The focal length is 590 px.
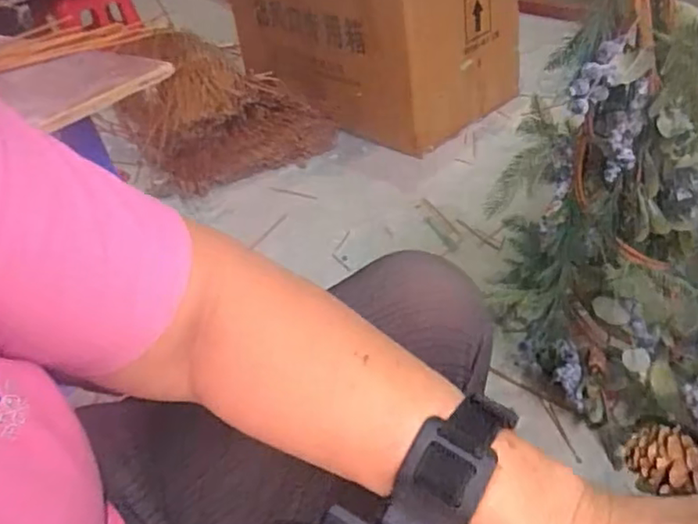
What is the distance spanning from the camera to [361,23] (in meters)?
1.229

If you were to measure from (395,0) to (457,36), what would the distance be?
17.4cm

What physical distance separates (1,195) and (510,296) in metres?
0.618

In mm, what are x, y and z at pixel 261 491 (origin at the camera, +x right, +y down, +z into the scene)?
(-51, 140, 398)

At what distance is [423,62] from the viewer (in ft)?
4.017

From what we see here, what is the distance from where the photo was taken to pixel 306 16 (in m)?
1.328

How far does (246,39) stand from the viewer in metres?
1.545

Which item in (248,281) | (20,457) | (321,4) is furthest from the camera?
(321,4)

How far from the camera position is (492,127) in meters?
1.431

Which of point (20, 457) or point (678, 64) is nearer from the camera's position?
point (20, 457)

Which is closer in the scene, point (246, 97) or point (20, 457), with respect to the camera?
point (20, 457)

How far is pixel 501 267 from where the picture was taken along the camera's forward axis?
101.7 centimetres

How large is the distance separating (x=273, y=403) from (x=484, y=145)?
1179mm

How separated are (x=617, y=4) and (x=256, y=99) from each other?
96.7 cm

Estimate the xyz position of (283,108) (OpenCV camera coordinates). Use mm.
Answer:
(-148, -366, 1369)

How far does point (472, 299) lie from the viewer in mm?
420

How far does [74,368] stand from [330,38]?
1.191 m

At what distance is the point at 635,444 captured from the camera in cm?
28.9

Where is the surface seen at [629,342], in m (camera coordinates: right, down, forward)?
(0.341, 0.095, 0.700)

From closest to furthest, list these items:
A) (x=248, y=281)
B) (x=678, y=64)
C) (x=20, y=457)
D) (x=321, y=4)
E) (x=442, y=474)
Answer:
1. (x=20, y=457)
2. (x=442, y=474)
3. (x=248, y=281)
4. (x=678, y=64)
5. (x=321, y=4)

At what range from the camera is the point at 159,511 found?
14.98 inches

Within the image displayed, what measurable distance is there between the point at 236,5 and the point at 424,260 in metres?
1.389

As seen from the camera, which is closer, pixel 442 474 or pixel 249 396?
pixel 442 474
